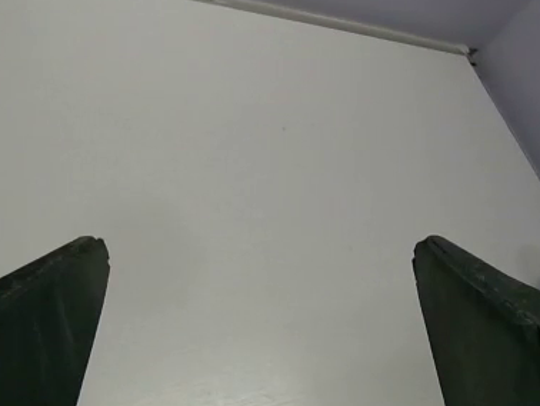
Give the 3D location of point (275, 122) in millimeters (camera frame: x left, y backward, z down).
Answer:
(-6, -618, -90)

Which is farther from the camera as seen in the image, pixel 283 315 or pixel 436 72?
pixel 436 72

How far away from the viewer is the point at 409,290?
0.570 m

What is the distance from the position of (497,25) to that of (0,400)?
1056 mm

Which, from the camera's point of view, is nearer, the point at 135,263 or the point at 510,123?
the point at 135,263

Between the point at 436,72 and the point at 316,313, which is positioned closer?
the point at 316,313

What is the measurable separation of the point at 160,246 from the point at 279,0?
465 mm

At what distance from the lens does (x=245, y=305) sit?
0.475m

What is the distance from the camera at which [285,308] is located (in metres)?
0.492

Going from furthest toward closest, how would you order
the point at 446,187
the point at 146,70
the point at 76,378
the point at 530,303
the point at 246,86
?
the point at 446,187 > the point at 246,86 > the point at 146,70 > the point at 76,378 > the point at 530,303

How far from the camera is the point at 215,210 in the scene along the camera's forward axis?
1.687 feet

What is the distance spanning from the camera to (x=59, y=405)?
0.121 meters

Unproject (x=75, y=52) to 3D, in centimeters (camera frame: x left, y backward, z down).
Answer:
(19.0, -54.2, -14.7)

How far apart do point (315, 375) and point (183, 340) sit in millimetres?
116

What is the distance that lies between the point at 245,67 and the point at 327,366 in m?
0.351

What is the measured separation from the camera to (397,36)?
2.935 ft

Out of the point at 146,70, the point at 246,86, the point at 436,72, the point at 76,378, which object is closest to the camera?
the point at 76,378

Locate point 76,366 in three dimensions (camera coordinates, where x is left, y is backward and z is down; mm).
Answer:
(45, -131, 38)

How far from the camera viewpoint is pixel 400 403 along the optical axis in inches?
19.37

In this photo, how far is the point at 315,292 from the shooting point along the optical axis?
51.5 cm

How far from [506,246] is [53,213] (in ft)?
1.737

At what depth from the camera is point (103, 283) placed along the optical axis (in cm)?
15.1

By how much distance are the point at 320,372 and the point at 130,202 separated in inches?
8.46
